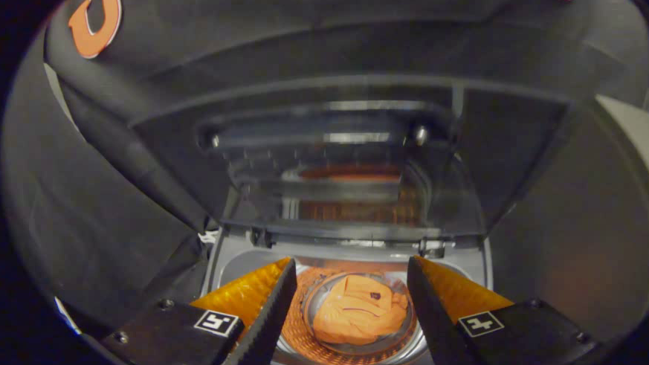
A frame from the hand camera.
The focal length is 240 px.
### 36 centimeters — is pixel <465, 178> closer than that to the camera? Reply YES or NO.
YES.

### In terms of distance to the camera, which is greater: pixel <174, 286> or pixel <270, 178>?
Pixel <174, 286>.

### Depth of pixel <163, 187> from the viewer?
Approx. 86.5 centimeters.

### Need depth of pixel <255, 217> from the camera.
Approx. 27.8 centimeters.

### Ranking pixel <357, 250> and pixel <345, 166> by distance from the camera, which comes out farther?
Pixel <357, 250>.

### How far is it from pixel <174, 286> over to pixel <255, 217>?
Approx. 122.7 centimeters.

